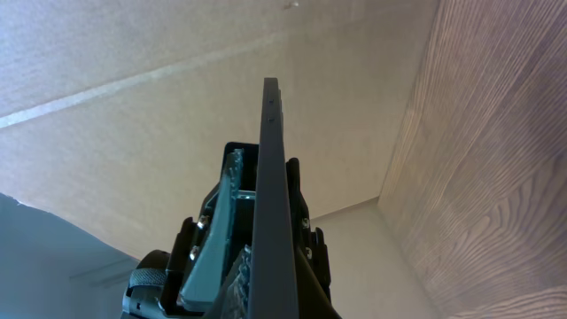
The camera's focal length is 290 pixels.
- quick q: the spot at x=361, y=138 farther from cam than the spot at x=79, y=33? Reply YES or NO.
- YES.
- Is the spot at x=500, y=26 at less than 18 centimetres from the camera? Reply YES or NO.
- NO.
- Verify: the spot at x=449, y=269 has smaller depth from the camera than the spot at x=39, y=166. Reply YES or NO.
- NO.
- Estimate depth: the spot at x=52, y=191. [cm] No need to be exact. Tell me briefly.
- Approximately 49 centimetres.
